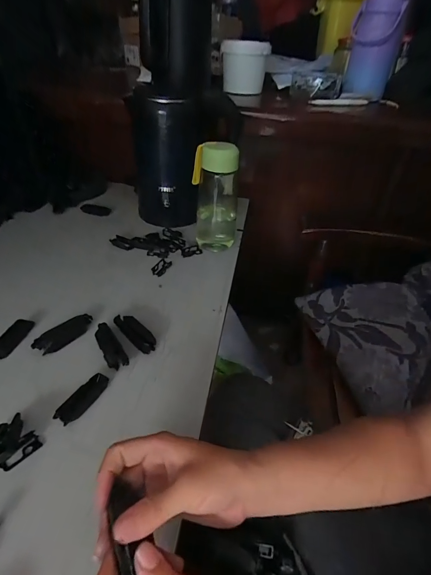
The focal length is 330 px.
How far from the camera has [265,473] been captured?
0.26 m

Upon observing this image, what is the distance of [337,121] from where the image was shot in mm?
724

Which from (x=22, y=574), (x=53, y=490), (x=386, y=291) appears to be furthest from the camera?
(x=386, y=291)

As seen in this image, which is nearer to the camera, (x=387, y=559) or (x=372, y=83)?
(x=387, y=559)

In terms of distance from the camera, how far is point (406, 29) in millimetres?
746

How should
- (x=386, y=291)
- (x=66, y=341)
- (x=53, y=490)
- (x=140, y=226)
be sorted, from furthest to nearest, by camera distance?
(x=386, y=291)
(x=140, y=226)
(x=66, y=341)
(x=53, y=490)

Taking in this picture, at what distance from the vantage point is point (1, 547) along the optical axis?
277 mm

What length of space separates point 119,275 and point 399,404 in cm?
56.6

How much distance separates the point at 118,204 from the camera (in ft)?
2.50

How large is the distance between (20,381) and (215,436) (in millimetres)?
263

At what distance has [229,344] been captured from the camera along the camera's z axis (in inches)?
42.33

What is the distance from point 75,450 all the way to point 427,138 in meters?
0.95

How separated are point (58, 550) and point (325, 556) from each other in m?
0.33

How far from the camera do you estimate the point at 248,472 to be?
255 millimetres

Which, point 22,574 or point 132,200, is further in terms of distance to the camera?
point 132,200

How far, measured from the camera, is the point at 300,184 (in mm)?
950

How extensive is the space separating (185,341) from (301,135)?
579 millimetres

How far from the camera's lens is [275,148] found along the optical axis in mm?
809

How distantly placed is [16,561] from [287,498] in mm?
231

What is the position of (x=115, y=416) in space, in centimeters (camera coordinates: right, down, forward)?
(-11.5, 14.9, 37.8)

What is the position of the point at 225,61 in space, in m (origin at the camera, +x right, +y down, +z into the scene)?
(0.023, -0.539, 0.783)

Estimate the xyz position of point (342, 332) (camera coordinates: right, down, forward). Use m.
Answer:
(0.277, 0.099, 0.720)

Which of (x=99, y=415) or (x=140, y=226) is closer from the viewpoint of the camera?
(x=99, y=415)
